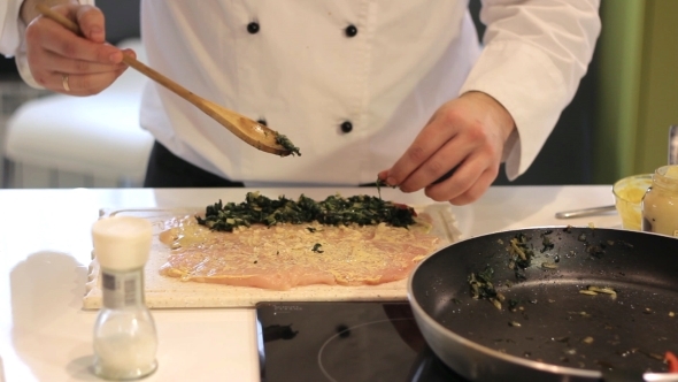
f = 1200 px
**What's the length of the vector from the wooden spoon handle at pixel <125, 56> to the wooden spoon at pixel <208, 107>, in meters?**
approx. 0.10 m

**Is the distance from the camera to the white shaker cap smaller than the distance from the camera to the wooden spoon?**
yes

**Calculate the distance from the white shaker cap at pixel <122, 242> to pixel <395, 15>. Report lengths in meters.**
approx. 0.58 m

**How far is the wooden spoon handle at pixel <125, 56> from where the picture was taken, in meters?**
approx. 1.21 m

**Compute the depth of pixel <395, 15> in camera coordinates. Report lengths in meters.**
approx. 1.39 m

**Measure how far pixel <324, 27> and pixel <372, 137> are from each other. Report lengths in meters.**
approx. 0.16 m

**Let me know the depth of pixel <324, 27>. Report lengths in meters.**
approx. 1.38 m

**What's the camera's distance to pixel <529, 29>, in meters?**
approx. 1.37 m

